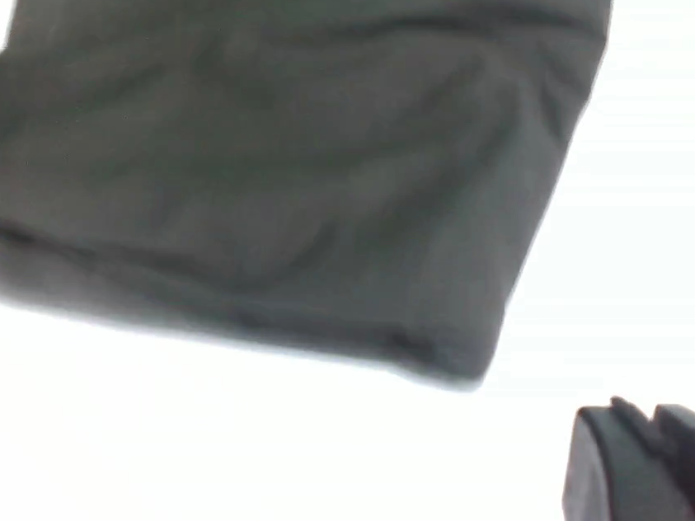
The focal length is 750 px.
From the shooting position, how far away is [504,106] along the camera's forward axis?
1.184 ft

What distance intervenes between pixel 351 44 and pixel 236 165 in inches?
3.48

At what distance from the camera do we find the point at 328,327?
0.349 metres

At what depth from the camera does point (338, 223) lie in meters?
0.339

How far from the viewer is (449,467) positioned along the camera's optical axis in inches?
13.20

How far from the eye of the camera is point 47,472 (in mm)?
358

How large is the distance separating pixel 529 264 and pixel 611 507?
0.284 meters

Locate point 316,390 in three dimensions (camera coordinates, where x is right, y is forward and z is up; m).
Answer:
(-0.015, 0.354, -0.062)

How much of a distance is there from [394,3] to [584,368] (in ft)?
0.664

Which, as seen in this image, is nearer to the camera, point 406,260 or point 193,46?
point 406,260

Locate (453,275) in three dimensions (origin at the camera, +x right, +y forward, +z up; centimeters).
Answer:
(4.6, 32.1, -0.7)

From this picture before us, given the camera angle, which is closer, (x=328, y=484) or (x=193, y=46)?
(x=328, y=484)

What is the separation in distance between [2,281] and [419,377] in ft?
0.731

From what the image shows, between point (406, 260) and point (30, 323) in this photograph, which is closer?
point (406, 260)

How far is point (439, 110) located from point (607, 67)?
9.8 centimetres

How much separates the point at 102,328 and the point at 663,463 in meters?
0.329

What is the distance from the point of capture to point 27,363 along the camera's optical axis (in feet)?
1.238

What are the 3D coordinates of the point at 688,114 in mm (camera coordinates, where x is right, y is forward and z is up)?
(171, 376, 73)

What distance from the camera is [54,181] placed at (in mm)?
365

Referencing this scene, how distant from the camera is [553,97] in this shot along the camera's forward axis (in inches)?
14.64

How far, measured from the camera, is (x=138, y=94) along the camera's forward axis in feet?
1.272
